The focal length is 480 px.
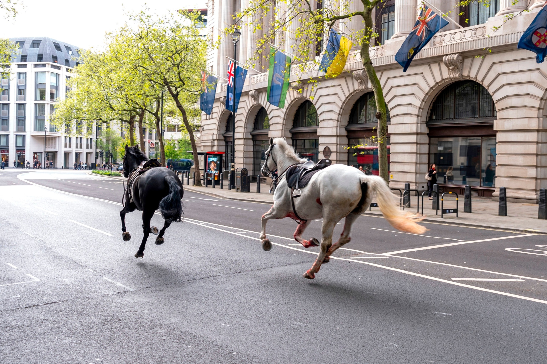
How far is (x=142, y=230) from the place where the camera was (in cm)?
1270

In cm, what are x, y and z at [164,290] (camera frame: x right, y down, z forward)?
(-155, 154, 682)

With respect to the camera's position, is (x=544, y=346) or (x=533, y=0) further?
(x=533, y=0)

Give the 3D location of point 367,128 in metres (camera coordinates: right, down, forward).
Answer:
(6.13, -3.49, 31.47)

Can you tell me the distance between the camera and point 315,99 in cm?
3456

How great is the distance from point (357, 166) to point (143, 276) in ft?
86.2

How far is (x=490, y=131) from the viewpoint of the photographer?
2522 cm

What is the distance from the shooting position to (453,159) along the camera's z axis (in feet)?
89.6

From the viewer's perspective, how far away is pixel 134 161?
424 inches

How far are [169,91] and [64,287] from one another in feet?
100

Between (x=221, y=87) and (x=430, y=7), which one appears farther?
(x=221, y=87)

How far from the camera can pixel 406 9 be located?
28.2m

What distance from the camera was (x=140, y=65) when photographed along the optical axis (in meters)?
35.4

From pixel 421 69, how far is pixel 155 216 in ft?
58.5

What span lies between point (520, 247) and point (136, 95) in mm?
34962

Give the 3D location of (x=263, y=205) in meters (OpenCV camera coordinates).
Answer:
(-0.49, 1.12, 23.06)

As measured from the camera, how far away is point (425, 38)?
2336 cm

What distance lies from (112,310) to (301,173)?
3731 millimetres

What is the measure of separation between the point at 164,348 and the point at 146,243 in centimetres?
635

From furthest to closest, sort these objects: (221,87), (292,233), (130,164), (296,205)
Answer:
(221,87) > (292,233) > (130,164) > (296,205)

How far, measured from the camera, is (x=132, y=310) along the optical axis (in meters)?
5.91

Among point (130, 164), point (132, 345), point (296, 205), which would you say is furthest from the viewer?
point (130, 164)

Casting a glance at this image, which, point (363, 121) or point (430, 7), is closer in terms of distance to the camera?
point (430, 7)
